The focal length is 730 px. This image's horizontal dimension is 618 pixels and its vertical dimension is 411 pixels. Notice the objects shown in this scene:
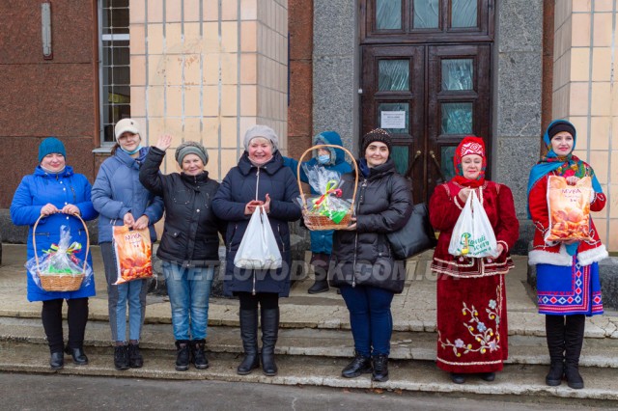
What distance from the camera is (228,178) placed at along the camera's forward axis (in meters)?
5.20

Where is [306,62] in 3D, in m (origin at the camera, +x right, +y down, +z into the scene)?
(-0.03, -1.76, 8.98)

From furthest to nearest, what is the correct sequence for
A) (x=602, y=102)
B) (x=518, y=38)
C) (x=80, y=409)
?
(x=518, y=38) → (x=602, y=102) → (x=80, y=409)

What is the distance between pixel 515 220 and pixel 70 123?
6.75m

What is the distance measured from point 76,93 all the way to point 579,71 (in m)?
6.34

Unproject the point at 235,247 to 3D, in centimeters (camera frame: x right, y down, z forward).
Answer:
(-51, 29, 510)

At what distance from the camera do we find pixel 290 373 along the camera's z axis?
5.28 meters

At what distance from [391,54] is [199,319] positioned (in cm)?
481

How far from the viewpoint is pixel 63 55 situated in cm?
966

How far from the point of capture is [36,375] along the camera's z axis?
17.9 feet

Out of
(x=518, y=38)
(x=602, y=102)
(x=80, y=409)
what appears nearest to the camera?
(x=80, y=409)

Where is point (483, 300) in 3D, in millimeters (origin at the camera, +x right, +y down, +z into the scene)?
(1160, 633, 4875)

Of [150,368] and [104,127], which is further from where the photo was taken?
[104,127]

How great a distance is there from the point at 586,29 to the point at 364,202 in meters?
2.90

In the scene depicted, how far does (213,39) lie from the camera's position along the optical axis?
23.1ft

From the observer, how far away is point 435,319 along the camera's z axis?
591 centimetres

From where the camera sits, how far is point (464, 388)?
4941 millimetres

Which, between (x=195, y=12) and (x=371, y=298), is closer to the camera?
(x=371, y=298)

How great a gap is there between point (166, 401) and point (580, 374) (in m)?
2.86

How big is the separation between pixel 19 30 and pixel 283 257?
21.1ft

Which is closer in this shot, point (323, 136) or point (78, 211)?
point (78, 211)

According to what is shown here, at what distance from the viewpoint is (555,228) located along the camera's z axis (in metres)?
4.69

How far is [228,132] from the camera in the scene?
7078mm
